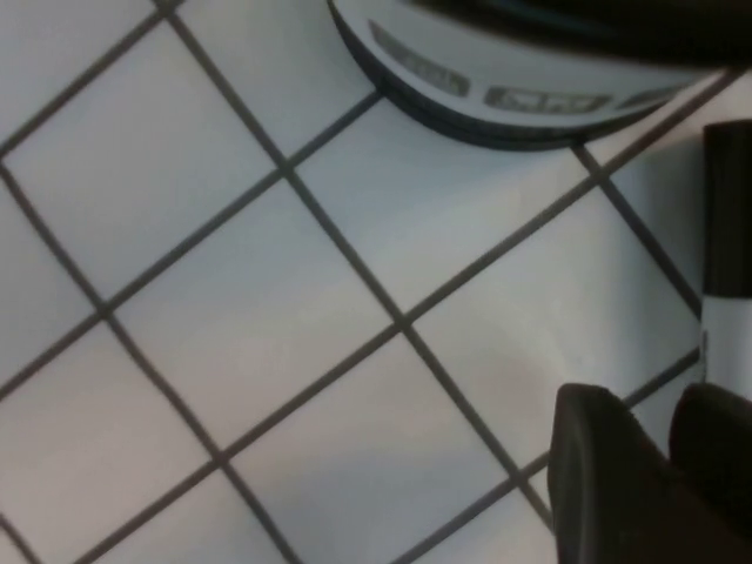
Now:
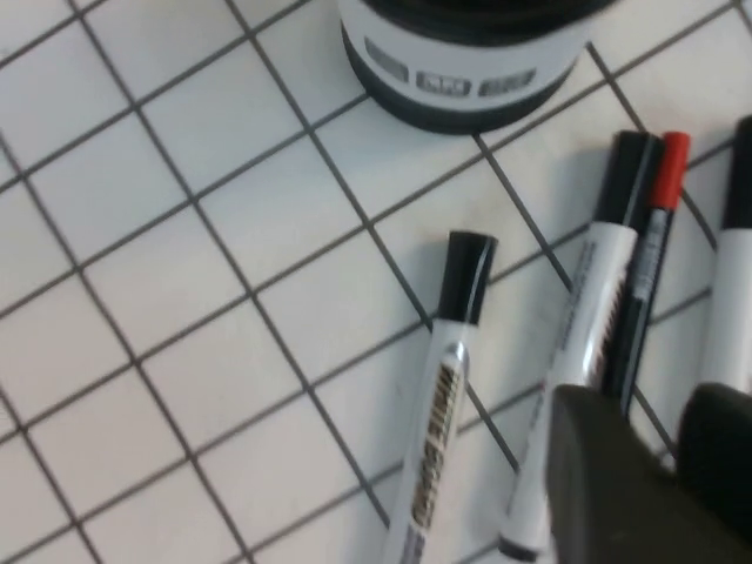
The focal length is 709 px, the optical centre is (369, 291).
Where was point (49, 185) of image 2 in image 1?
out of view
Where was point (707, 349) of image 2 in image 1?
out of view
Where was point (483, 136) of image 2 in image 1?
[587, 143]
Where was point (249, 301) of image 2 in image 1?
[214, 465]
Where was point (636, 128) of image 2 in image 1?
out of view
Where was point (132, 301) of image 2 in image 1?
[24, 482]
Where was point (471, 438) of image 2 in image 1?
out of view
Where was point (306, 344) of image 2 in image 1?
[317, 528]
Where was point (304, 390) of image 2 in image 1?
out of view
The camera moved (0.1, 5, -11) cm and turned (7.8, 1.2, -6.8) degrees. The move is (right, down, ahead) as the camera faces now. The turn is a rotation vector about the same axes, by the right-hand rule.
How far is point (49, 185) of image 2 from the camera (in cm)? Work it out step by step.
In image 1: out of view, so can't triangulate
Estimated depth ≈ 26.3 cm
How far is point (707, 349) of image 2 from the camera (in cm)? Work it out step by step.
In image 1: out of view, so can't triangulate
Estimated depth ≈ 23.3 cm
